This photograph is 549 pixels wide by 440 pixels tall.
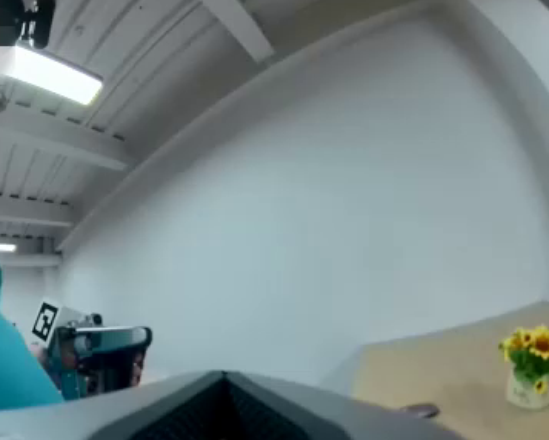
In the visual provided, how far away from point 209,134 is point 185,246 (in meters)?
0.935

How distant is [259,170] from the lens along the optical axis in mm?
1581

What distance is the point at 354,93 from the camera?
4.588 ft

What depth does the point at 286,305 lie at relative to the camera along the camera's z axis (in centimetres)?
134.1

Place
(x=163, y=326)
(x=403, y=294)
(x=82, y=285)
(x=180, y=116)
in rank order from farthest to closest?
(x=82, y=285)
(x=180, y=116)
(x=163, y=326)
(x=403, y=294)

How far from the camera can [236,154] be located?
5.534 feet

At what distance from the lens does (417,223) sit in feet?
3.762

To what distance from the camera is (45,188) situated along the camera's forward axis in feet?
7.365

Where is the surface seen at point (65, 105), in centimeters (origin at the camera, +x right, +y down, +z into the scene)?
(-173.6, -112.5, 148.8)

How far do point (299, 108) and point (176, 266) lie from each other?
1498 mm

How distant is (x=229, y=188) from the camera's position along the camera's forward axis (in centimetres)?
166.1

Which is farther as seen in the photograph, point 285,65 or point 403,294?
point 285,65

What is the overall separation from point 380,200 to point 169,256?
1601 millimetres

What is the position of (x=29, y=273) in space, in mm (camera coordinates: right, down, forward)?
(-4751, 831, 2928)

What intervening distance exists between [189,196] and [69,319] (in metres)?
1.674

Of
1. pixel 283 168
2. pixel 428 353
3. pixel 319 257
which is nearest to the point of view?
pixel 428 353

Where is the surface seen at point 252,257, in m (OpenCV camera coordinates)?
(-0.136, 0.241, 1.490)

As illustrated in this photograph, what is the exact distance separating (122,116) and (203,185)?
1175 millimetres

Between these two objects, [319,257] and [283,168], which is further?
[283,168]

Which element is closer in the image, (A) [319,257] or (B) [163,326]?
(A) [319,257]

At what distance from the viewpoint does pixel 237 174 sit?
64.90 inches

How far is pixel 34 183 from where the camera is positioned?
2.089 m

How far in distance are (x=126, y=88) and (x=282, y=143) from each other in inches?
56.48
